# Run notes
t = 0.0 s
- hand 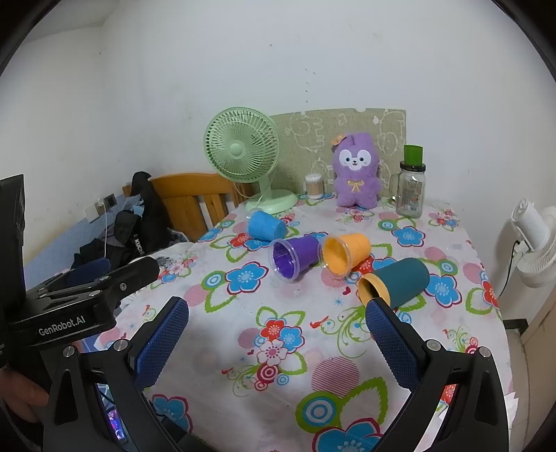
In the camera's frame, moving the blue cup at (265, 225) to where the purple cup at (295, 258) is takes 2.2 inches right, 2.3 inches down and 5.2 inches back.
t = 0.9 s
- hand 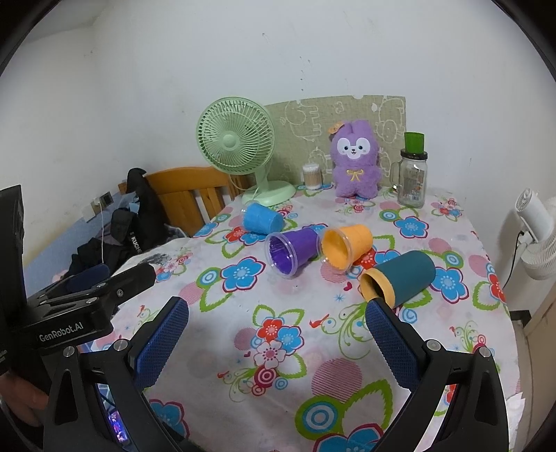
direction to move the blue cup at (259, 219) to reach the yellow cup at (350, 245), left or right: right
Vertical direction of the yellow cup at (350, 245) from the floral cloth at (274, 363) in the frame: up
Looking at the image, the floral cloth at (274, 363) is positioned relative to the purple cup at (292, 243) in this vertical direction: down.
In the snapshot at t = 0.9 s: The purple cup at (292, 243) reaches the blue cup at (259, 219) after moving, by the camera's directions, 2.4 inches left, 2.0 inches up and 5.1 inches forward.
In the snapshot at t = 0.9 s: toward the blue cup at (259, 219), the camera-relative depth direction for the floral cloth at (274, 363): farther
